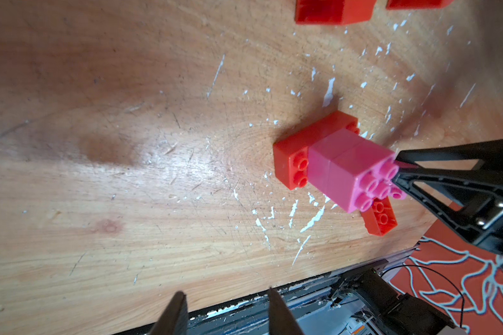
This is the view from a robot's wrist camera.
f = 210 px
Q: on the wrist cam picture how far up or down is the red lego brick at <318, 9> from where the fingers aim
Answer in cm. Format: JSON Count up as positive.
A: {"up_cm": 11.1}
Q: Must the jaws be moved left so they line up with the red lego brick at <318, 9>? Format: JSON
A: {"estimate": false}
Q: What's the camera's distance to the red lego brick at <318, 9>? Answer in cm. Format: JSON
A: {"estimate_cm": 10.5}
